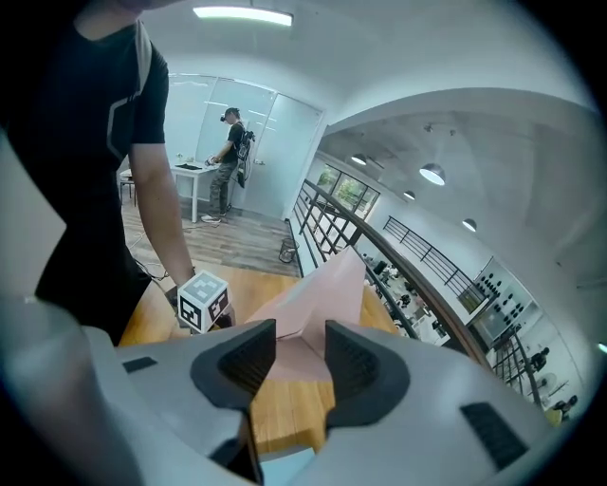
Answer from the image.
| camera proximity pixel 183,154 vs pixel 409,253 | pixel 183,154 |
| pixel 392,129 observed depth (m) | 2.88 |
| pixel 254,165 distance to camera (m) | 2.39 |
